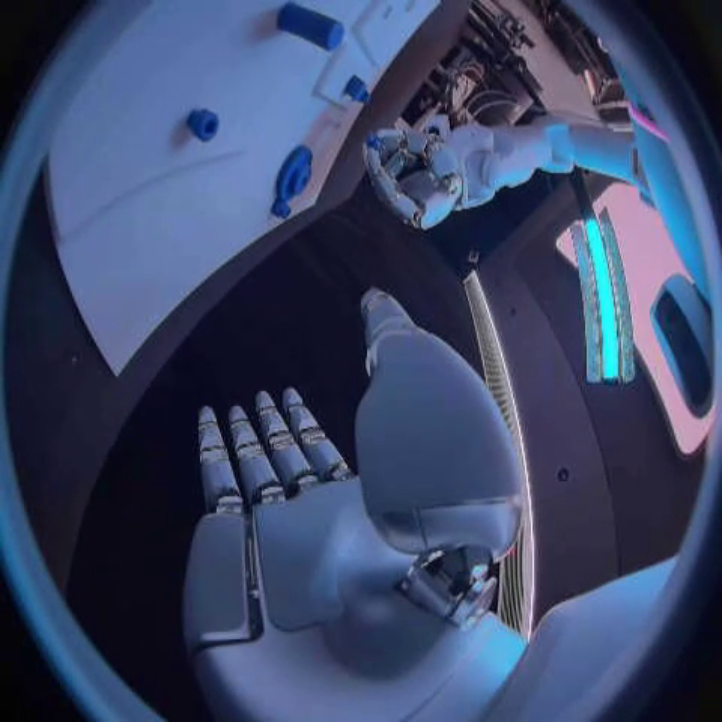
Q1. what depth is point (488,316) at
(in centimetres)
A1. 220 centimetres.

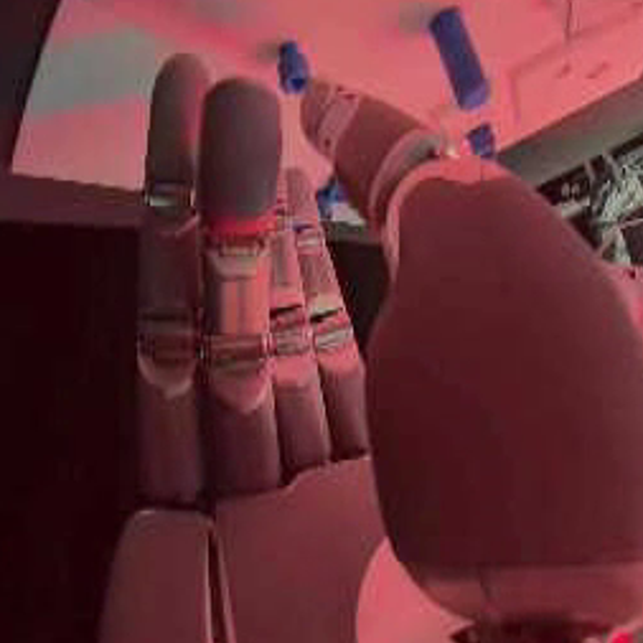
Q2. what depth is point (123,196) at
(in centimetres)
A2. 21 centimetres.

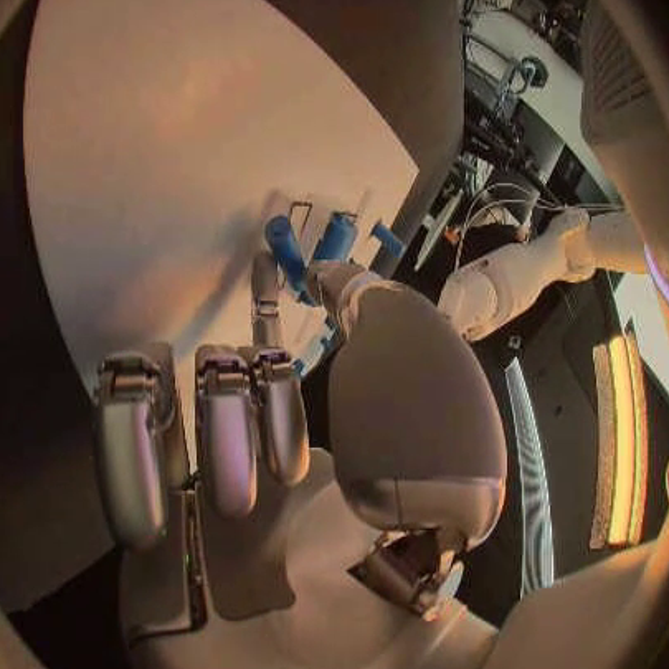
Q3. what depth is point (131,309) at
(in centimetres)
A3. 8 centimetres.

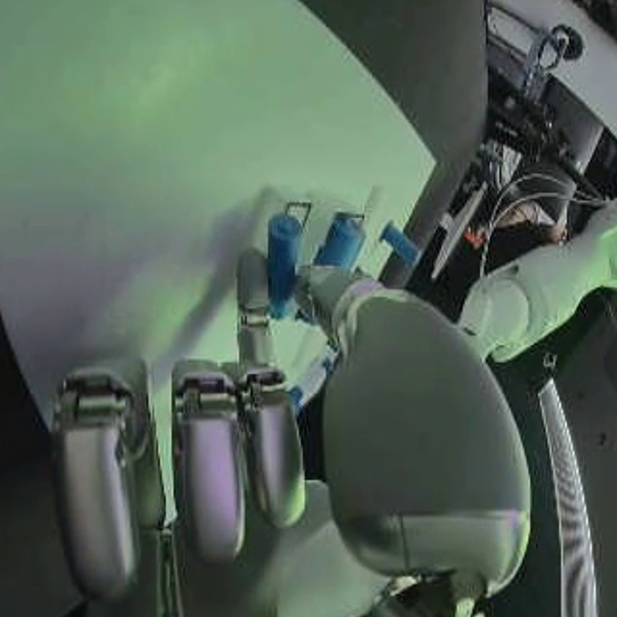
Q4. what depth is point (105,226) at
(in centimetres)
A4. 7 centimetres.

